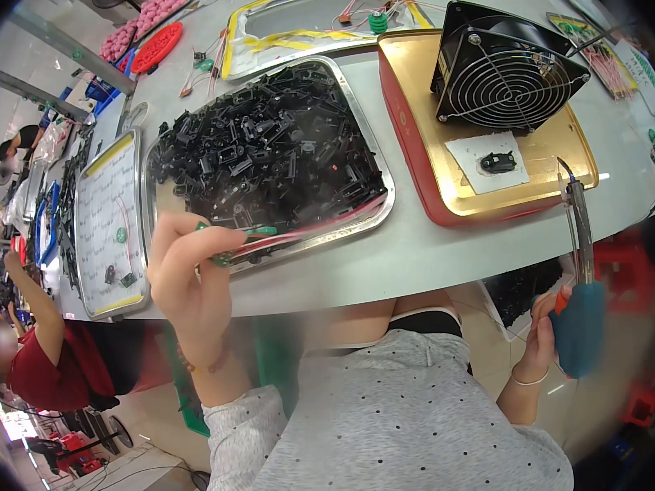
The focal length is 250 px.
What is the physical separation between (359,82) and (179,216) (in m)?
0.285

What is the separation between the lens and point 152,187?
0.338 meters

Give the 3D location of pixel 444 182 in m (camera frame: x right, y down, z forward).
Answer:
(0.103, -0.055, 0.200)

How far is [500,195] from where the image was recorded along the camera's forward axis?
19.0 centimetres

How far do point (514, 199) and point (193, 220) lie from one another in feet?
0.868

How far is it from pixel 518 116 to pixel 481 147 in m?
0.053

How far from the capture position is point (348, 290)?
0.913ft

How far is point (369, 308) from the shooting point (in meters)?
0.451

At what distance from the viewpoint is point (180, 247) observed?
12.0cm

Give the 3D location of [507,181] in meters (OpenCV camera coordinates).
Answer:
(0.170, -0.060, 0.188)

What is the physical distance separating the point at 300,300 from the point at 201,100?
37.0cm

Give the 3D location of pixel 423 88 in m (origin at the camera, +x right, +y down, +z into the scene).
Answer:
(0.098, -0.158, 0.206)

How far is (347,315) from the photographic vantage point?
17.75 inches

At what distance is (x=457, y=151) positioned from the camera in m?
0.198

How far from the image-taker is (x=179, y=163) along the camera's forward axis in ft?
0.921

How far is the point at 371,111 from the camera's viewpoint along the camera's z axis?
28.2cm

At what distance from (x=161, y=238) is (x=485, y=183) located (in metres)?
0.260

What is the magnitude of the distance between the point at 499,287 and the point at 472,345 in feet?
0.913
